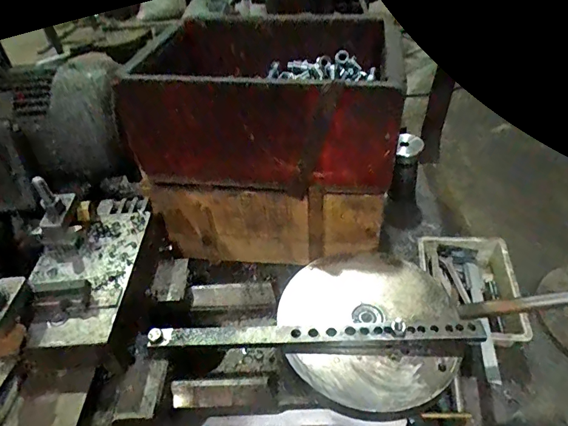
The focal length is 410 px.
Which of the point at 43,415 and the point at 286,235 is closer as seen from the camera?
the point at 43,415

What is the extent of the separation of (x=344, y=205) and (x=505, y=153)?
195.2 cm

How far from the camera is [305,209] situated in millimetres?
597

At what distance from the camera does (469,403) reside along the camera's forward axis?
19.47 inches

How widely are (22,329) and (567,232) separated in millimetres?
1857

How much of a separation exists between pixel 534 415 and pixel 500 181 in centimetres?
178.5

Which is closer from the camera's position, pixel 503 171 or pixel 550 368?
pixel 550 368

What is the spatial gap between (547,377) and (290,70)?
1238mm

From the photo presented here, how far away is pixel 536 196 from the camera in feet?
6.17

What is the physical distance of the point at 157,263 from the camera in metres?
0.49

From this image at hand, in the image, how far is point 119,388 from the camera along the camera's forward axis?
0.41 meters

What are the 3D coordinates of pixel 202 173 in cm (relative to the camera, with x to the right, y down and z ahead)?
(-14.3, -7.0, 71.5)

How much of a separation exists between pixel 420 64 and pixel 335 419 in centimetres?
62.1

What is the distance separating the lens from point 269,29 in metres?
0.66

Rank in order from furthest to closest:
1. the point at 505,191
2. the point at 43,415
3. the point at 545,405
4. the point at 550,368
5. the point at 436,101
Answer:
the point at 505,191 → the point at 550,368 → the point at 436,101 → the point at 545,405 → the point at 43,415

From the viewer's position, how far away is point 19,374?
397 mm

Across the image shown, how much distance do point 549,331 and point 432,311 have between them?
117.8 cm

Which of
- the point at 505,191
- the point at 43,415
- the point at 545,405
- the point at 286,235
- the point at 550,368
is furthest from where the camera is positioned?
the point at 505,191

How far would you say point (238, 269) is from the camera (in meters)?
0.70

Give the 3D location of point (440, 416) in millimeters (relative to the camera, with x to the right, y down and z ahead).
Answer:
(180, 235, 472)

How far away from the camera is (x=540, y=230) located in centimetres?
167.9

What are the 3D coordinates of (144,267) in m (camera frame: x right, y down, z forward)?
(-0.160, 0.062, 0.470)

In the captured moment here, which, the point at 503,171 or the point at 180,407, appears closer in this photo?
the point at 180,407
